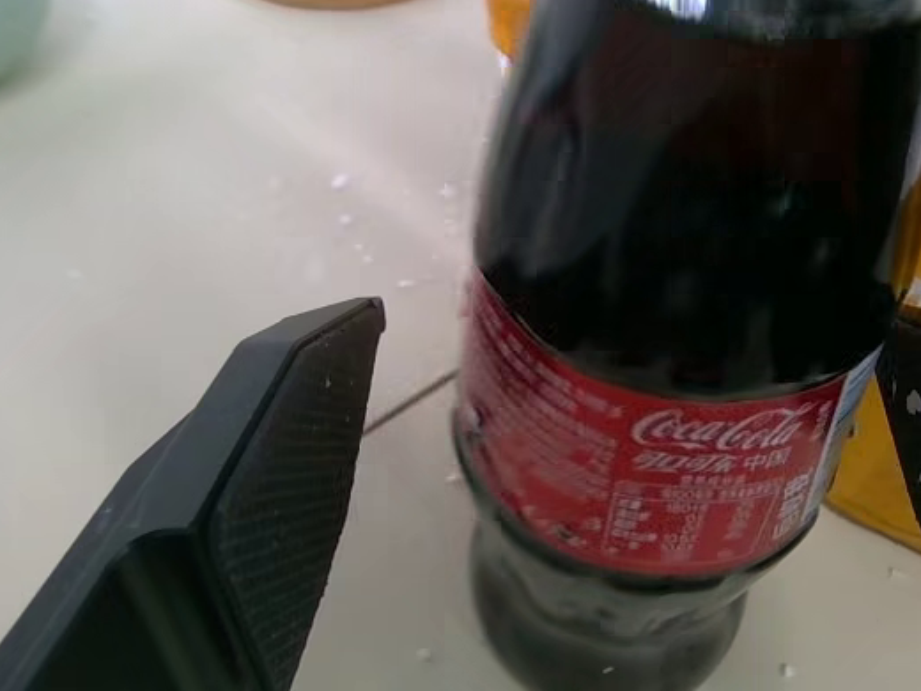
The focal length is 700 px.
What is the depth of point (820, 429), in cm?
8.4
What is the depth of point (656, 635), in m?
0.12
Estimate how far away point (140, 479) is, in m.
0.06
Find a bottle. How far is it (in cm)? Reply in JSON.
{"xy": [631, 388], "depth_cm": 7.4}
